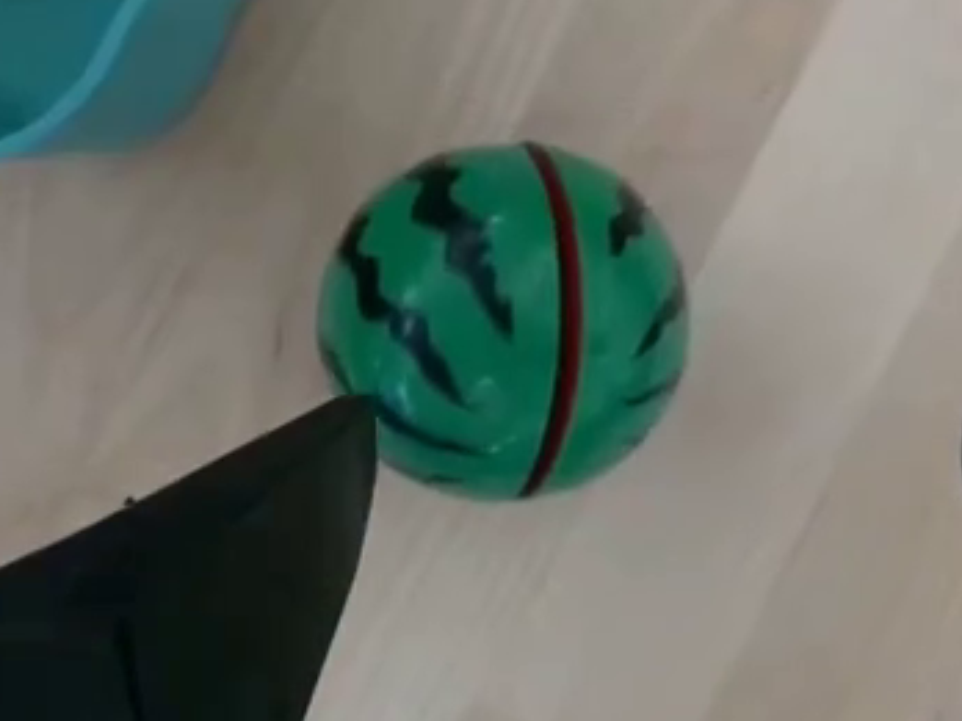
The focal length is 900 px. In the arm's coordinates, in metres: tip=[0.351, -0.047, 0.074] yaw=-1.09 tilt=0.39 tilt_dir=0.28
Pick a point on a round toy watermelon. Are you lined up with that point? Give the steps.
Round toy watermelon: pixel (504, 319)
Where the gripper would land: (637, 402)
Offset right in the image ≈ -0.019 m
Offset up in the image ≈ 0.012 m
Image right, in the arm's axes = (cos(yaw), sin(yaw)) = (cos(-1.09), sin(-1.09)) = (0.462, -0.887)
Image up, in the arm's axes = (-sin(yaw), cos(yaw)) = (0.887, 0.462)
Move = offset right · image right + offset up · image up = -0.019 · (0.462, -0.887) + 0.012 · (0.887, 0.462) = (0.002, 0.022) m
Target = tip + move = (0.351, -0.047) + (0.002, 0.022) = (0.353, -0.025) m
Length of the move = √(0.002² + 0.022²) = 0.022 m
Lined up (within 0.02 m)? 0.022 ≥ 0.02, so no
